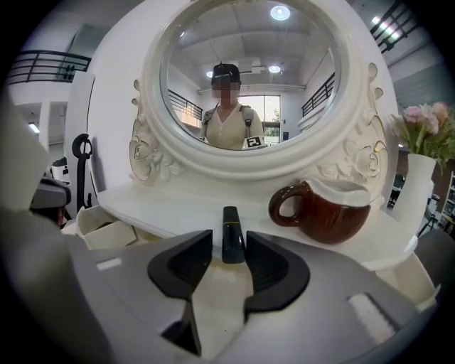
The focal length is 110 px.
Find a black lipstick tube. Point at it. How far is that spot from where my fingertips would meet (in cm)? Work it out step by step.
Where the fingertips would meet: pixel (223, 230), depth ≈ 10.7 cm
Black lipstick tube: pixel (233, 234), depth ≈ 10.1 cm
Forward = object depth - fingertip depth = 10.1 - 10.7 = -0.6 cm
Right of the fingertips ≈ 1.1 cm
Down from the fingertips ≈ 0.3 cm
Total distance = √(forward² + right² + down²) = √((-0.6)² + 1.1² + 0.3²) = 1.3 cm
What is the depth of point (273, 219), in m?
0.110
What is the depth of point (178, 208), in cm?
17.8
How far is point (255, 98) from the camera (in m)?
4.019
